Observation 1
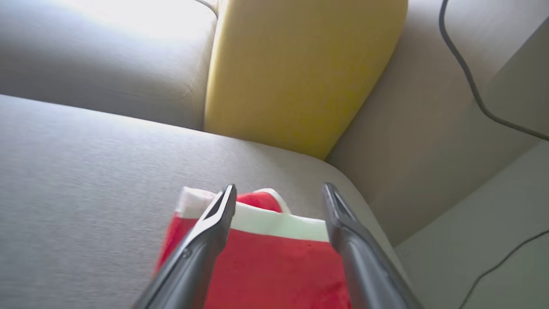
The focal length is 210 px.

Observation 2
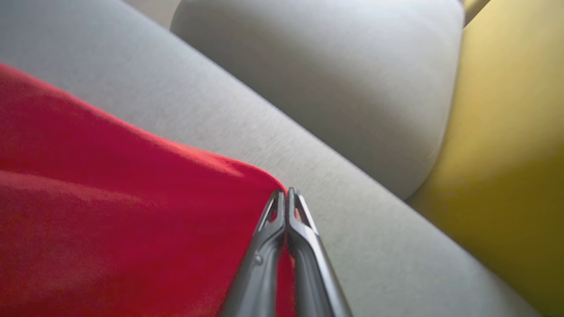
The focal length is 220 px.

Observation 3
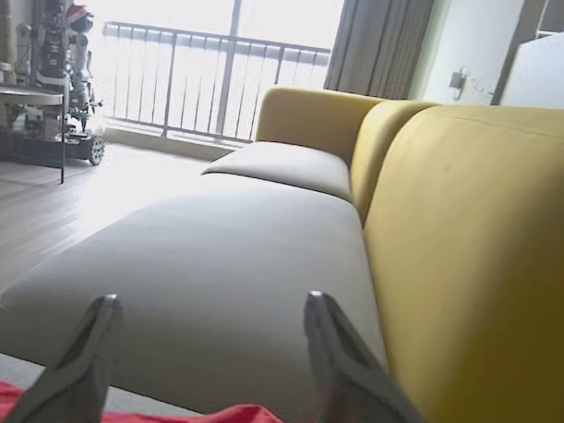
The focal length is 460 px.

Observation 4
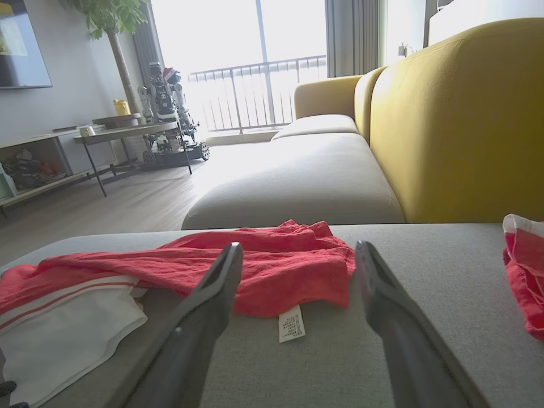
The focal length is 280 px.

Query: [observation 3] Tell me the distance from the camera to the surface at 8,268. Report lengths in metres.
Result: ~1.363 metres.
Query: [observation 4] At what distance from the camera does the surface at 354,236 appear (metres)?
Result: ~0.428 metres.
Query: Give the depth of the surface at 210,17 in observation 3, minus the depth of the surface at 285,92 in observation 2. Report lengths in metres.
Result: 3.558 metres.
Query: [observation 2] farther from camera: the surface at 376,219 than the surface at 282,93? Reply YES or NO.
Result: NO.
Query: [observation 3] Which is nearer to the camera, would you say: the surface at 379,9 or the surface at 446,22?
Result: The surface at 446,22.
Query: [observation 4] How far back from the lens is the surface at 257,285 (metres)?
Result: ~0.277 metres.
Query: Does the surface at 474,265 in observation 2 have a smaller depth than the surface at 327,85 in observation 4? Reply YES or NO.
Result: YES.
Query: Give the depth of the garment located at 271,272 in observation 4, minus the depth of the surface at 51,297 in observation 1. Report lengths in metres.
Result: 0.147 metres.
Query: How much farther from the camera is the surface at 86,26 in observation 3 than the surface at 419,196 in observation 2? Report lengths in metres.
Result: 2.762 metres.
